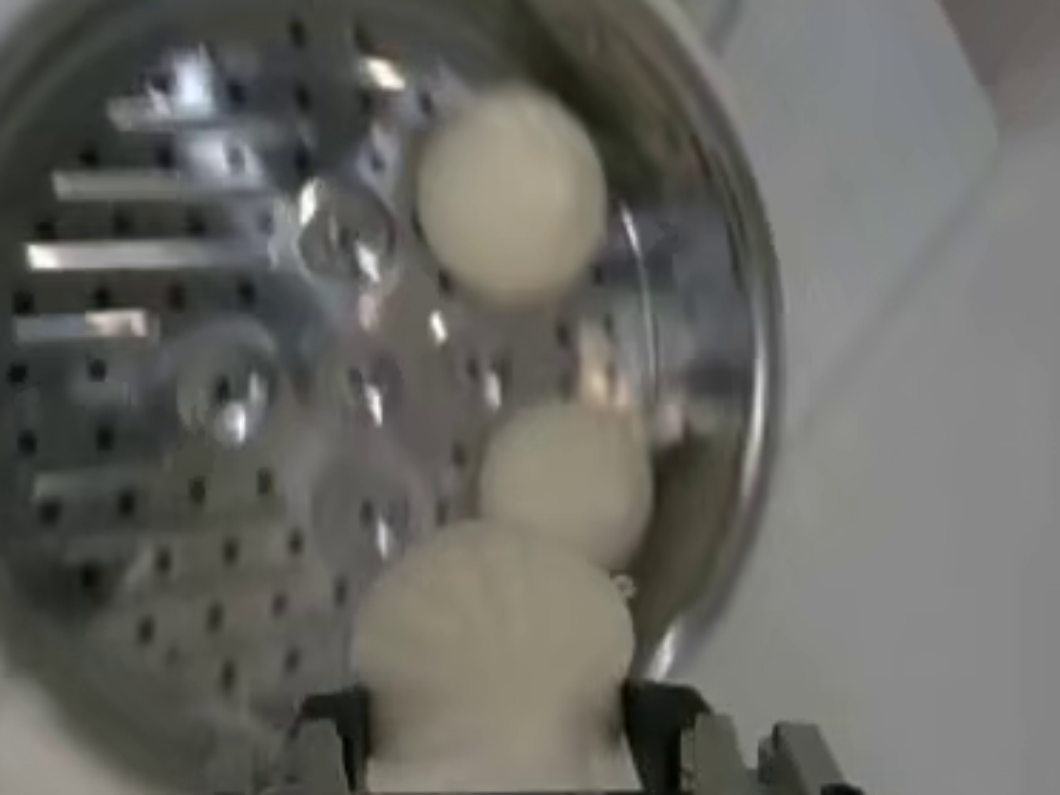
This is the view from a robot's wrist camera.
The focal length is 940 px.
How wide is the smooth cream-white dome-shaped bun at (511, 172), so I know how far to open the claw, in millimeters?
75 mm wide.

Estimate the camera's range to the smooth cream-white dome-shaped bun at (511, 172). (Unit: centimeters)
Roughly 33.6 cm.

